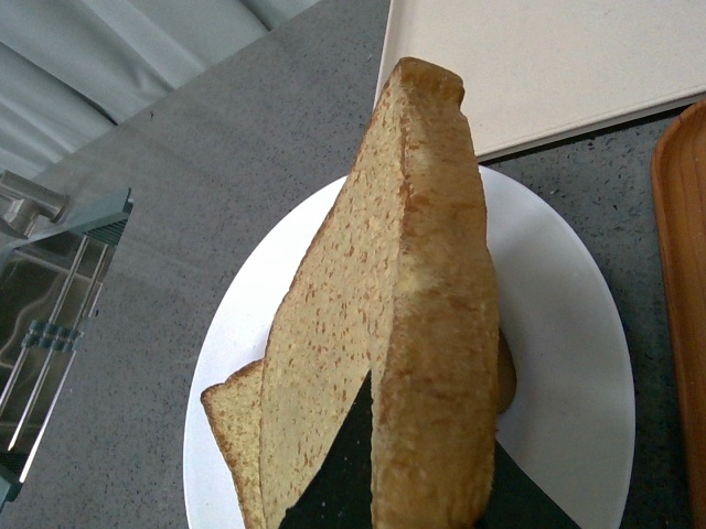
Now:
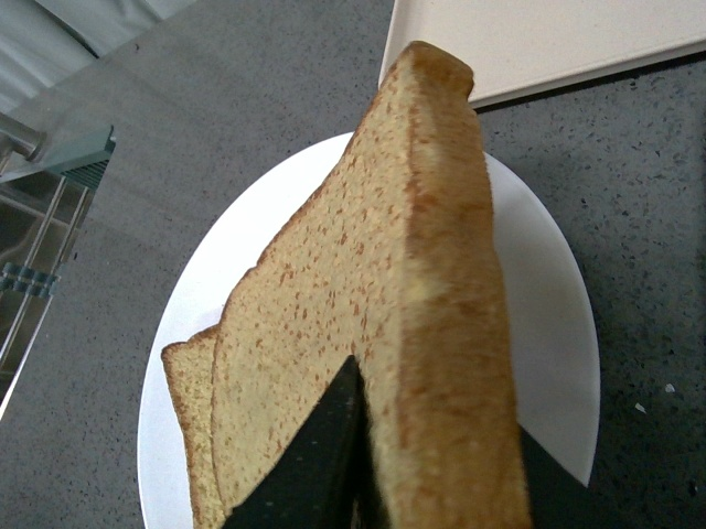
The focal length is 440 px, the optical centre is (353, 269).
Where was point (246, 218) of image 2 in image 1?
[252, 277]
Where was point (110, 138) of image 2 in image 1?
[128, 200]
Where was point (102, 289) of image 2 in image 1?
[121, 344]
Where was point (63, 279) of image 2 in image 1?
[85, 335]
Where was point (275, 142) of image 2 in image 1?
[277, 202]
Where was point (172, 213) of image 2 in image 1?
[186, 270]
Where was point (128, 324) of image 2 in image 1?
[146, 378]
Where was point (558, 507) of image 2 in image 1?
on the gripper
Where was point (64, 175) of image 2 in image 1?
[86, 235]
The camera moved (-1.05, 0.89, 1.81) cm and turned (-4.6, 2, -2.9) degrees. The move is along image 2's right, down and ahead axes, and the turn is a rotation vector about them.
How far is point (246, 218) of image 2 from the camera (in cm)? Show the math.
Match in image 1: (252, 277)
Lens distortion: small
With the camera's turn undone = (252, 277) rotated by (4.6, -2, 2.9) degrees = (236, 236)
Disparity in y = 236 - 218 = 18 px
Pixels from centre = 236 - 269 = -33 px
Depth = (focal length × move down - pixels from centre × move ahead) / disparity = (440 × 0.89 - (-33) × 1.81) / 18 = (391.6 - (-59.73)) / 18 = 451.33 / 18 = 25.1 cm
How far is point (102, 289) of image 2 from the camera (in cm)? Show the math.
Match in image 1: (121, 344)
Lens distortion: small
With the camera's turn undone = (121, 344) rotated by (4.6, -2, 2.9) degrees = (101, 297)
Disparity in y = 297 - 289 = 8 px, too small to triangulate
Depth by eye ≈ 39.2 cm
